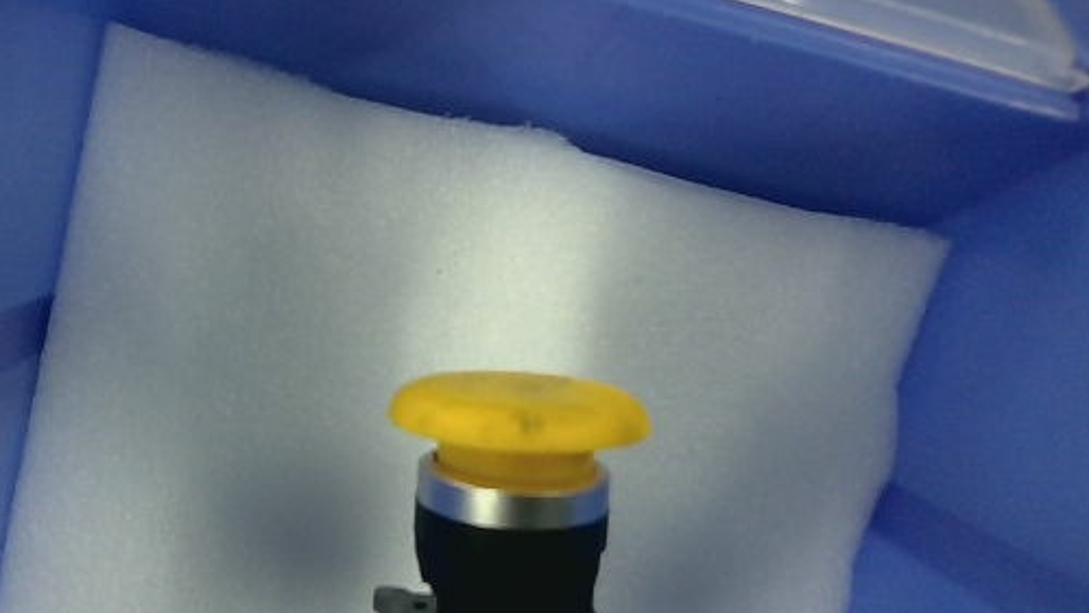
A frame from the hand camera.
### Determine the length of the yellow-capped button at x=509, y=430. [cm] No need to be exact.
I'd say 4 cm.

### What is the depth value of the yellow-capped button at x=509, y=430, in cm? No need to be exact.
Its depth is about 15 cm.

